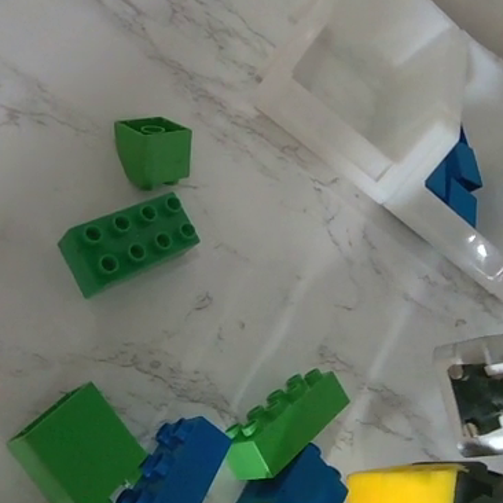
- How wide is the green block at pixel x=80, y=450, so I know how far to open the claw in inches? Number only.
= 1.5
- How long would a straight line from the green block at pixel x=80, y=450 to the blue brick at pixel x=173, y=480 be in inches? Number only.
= 1.6
